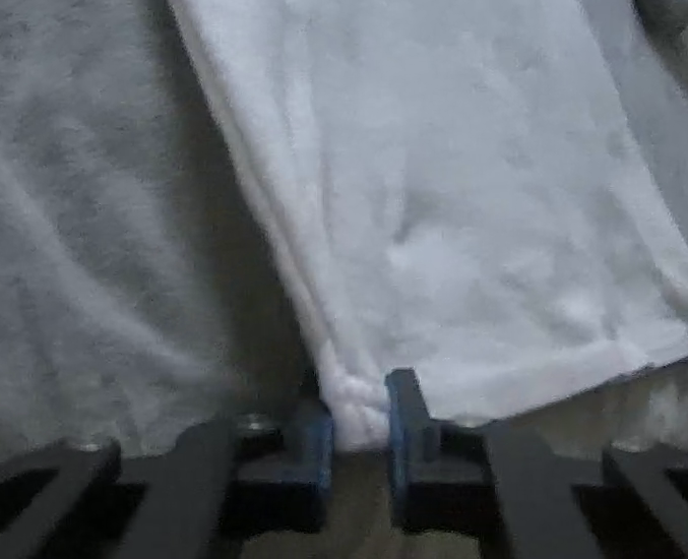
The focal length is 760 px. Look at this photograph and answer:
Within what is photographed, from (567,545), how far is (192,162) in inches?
4.50

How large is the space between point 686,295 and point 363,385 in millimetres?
287

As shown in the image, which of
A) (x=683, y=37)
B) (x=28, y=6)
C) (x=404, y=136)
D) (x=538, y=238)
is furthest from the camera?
(x=683, y=37)

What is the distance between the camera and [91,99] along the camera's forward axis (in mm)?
143

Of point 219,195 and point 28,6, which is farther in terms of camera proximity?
point 219,195

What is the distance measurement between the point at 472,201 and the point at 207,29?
11.3 cm

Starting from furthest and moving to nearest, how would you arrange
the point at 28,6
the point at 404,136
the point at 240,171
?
the point at 404,136 > the point at 240,171 > the point at 28,6

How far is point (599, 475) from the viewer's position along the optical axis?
9.0 centimetres

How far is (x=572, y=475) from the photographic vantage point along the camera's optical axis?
0.089 m

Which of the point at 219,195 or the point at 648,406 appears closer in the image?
the point at 219,195

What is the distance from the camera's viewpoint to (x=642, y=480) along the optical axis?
0.082 meters

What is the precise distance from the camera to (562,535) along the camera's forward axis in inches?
2.93

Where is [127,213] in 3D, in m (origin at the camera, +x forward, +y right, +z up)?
(0.141, -0.041, 0.012)

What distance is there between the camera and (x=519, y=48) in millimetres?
330

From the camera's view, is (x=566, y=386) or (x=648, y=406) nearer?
(x=566, y=386)

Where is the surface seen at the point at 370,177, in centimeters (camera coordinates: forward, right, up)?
(20.4, 0.7, 2.7)

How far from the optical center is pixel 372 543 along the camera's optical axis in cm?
15.9

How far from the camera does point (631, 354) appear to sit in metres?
0.287

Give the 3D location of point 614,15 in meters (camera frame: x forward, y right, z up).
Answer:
(0.550, 0.216, 0.207)

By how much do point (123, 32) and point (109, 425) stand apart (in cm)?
8.5

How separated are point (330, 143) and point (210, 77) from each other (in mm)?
44

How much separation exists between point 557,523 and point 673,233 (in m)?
0.362

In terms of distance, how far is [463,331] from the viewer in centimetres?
20.4
